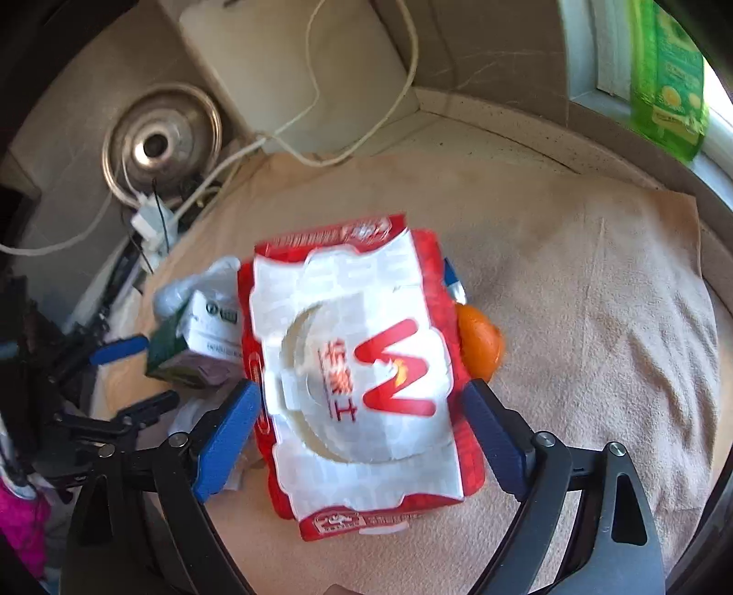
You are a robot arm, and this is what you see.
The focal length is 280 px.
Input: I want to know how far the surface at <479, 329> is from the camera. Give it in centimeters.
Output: I'd estimate 13.0 cm.
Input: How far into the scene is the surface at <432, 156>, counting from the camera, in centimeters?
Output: It's roughly 27.7 cm from the lens.
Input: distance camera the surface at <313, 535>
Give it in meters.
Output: It's roughly 0.099 m from the lens.
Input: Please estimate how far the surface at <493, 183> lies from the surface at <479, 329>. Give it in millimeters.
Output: ~178 mm
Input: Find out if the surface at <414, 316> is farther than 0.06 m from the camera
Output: yes
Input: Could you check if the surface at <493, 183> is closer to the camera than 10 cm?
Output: no
